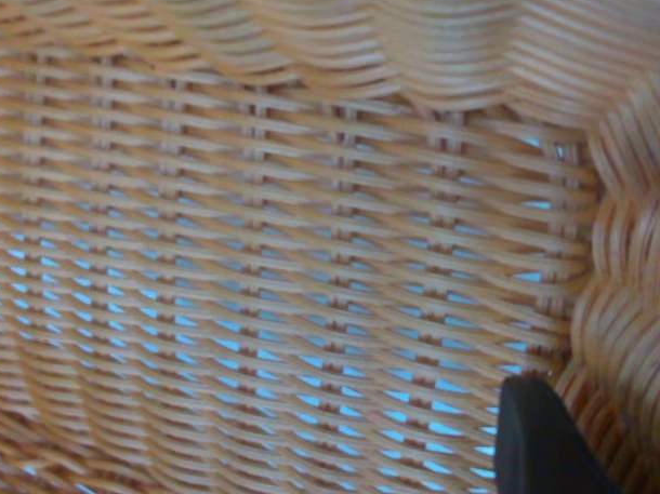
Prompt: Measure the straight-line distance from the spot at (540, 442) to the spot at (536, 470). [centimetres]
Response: 0.7

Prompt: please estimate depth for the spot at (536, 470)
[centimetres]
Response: 9.2

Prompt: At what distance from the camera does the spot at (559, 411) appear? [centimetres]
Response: 10.7

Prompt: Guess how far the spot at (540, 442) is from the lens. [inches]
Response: 3.9

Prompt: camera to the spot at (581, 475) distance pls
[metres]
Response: 0.090

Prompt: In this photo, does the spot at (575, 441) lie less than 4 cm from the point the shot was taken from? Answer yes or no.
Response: No.

